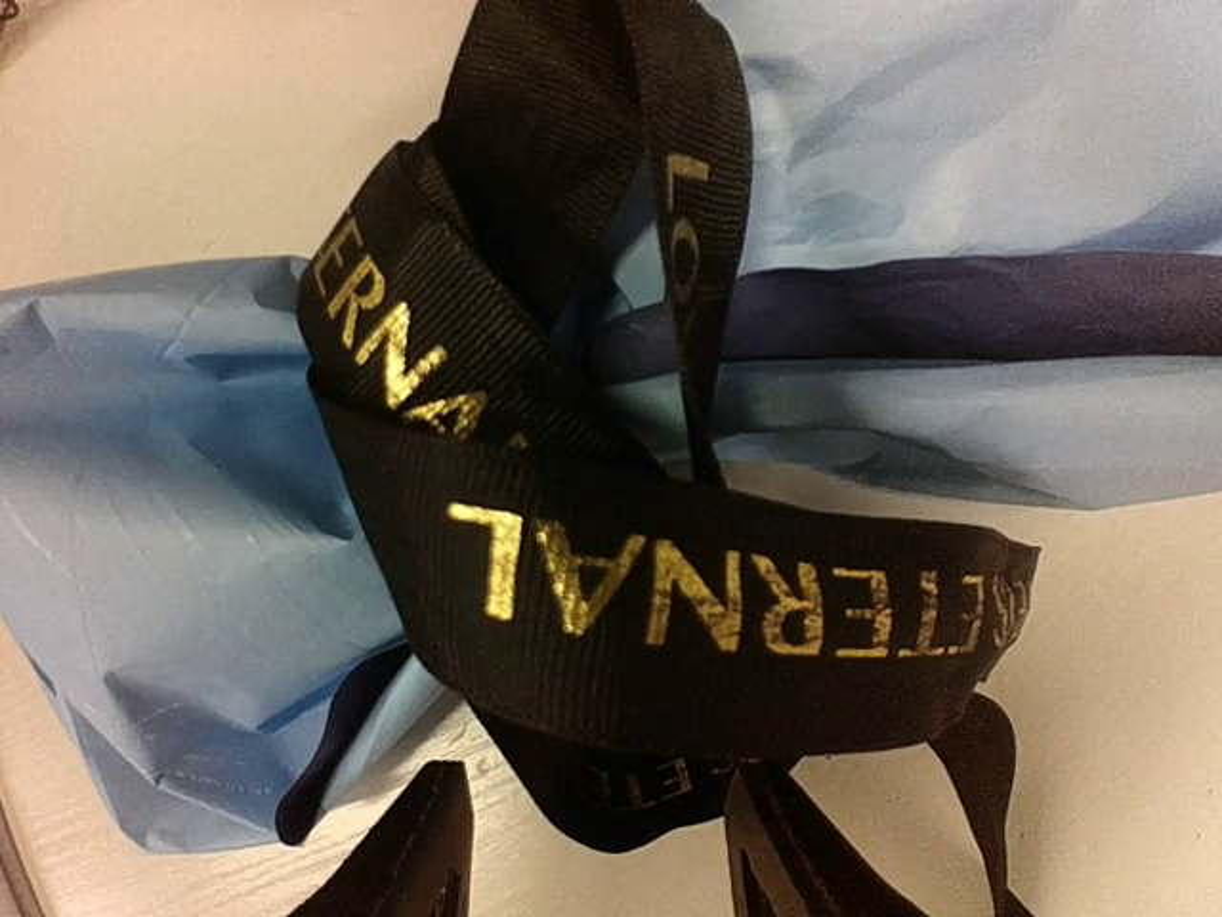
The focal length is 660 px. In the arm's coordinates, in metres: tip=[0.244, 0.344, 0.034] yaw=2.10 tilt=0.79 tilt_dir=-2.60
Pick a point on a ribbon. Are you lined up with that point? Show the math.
Ribbon: pixel (667, 595)
Spot straight below the gripper: (611, 776)
Error right in the image: about 0.004 m
Error up in the image: about 0.025 m
Image right, in the arm's axes = (cos(yaw), sin(yaw)) = (cos(2.10), sin(2.10)) = (-0.505, 0.863)
Image up, in the arm's axes = (-sin(yaw), cos(yaw)) = (-0.863, -0.505)
Move = error right * image right + error up * image up = 0.004 * (-0.505, 0.863) + 0.025 * (-0.863, -0.505) = (-0.024, -0.009) m
Target = tip + move = (0.244, 0.344) + (-0.024, -0.009) = (0.220, 0.335) m
Distance to move = sqrt((-0.024)^2 + (-0.009)^2) = 0.026 m
Lined up (within 0.02 m)? 0.026 >= 0.02, so no
